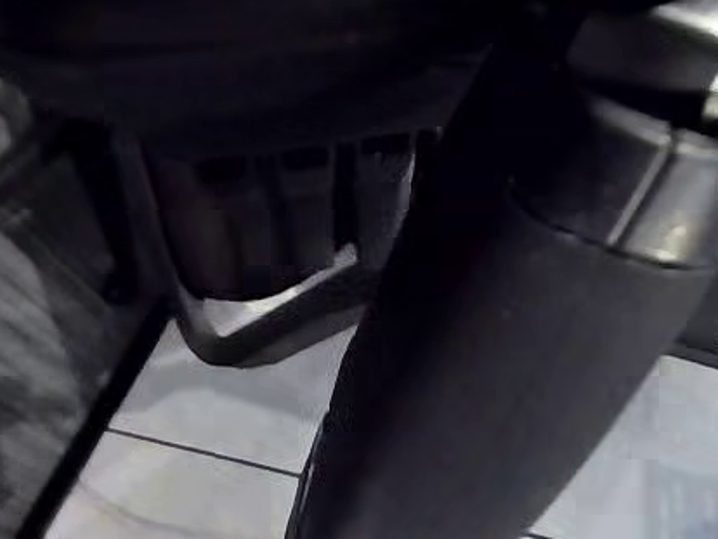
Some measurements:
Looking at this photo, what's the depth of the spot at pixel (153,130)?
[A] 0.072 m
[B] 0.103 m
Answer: A
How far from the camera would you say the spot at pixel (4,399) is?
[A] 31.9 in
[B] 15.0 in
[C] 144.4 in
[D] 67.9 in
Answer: A
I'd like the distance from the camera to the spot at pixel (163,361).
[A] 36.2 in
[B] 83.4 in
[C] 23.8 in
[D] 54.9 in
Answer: A
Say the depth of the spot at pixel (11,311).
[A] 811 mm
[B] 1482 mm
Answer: A
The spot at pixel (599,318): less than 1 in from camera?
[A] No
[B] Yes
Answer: A
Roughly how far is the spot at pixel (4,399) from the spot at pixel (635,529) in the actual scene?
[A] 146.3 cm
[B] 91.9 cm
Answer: B
